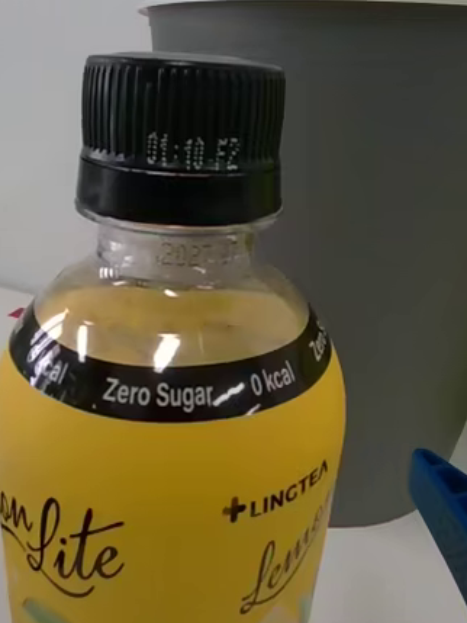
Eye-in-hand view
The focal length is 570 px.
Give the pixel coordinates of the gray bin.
x=406, y=220

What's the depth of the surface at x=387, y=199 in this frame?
0.200 meters

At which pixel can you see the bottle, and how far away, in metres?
x=166, y=479, 0.075 meters

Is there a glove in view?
No

